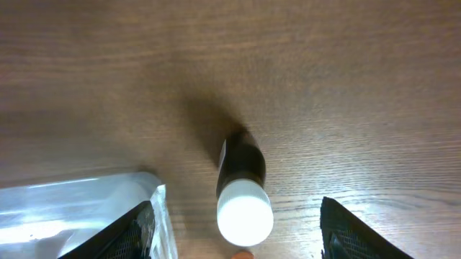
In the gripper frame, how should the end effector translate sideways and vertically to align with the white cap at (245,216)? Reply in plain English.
Go 0.9 cm right and 2.0 cm down.

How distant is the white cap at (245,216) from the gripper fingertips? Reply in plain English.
The gap is 2.9 cm.

